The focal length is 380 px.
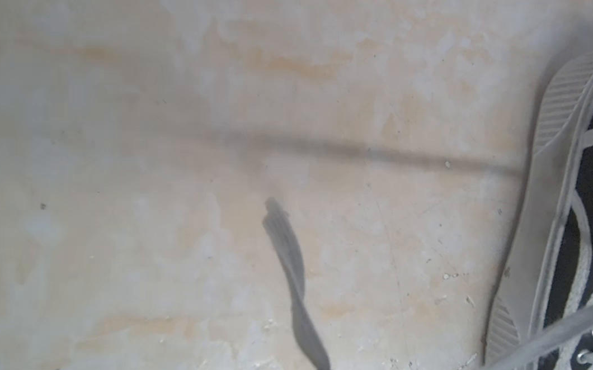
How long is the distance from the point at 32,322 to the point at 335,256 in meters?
0.151

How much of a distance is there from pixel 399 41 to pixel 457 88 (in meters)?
0.044

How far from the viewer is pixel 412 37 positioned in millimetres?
212

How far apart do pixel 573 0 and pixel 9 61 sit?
32.0 cm

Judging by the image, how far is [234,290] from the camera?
0.202m

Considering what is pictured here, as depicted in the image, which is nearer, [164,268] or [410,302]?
[164,268]

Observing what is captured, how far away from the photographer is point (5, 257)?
184 mm

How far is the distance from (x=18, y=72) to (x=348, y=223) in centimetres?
17.7

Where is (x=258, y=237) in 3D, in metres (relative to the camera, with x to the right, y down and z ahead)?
(-0.019, 0.026, 0.203)

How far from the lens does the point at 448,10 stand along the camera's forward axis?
215 millimetres

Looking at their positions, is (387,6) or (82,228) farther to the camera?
(387,6)

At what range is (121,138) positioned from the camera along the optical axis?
190 mm

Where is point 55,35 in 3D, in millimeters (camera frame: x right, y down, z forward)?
(-115, -67, 184)

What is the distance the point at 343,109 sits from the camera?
0.207 m

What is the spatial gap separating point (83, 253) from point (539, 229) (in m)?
0.239

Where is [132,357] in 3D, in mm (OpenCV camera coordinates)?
(-81, 81, 195)

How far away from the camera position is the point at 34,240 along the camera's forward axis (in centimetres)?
18.6

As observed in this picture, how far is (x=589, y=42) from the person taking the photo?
0.757 feet

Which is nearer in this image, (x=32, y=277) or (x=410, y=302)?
(x=32, y=277)

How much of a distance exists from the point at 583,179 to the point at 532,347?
0.085 meters

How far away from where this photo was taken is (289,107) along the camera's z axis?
203mm
